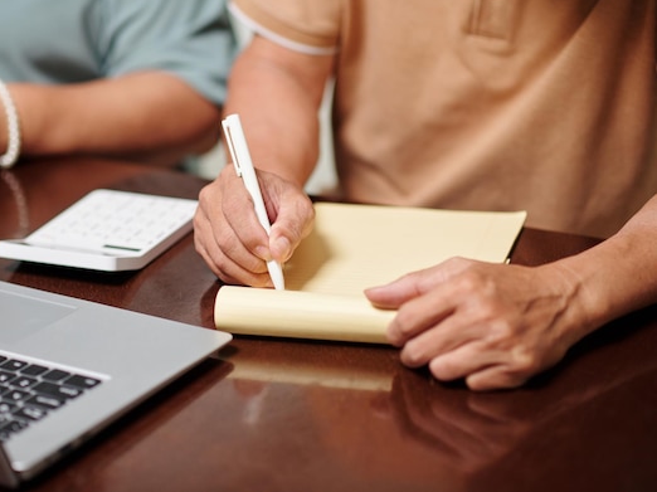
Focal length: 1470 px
Question: Which of the two, the laptop keyboard or the pen clip, is further from the camera?
(A) the laptop keyboard
(B) the pen clip
Answer: B

Question: larger object among the white pen and the pen clip?
(A) the pen clip
(B) the white pen
Answer: B

Question: How much distance separates the camera from the yellow notepad?
(A) 14 inches
(B) 41 inches
(C) 28 inches
(D) 20 inches
Answer: B

Question: How far off is the pen clip @ column 232, row 145 from the laptop keyboard @ column 19, row 389?
(A) 6 inches
(B) 26 inches
(C) 10 inches
(D) 16 inches
Answer: C

Question: How about the white pen, does it exceed 0.9 inches across?
(A) No
(B) Yes
Answer: A

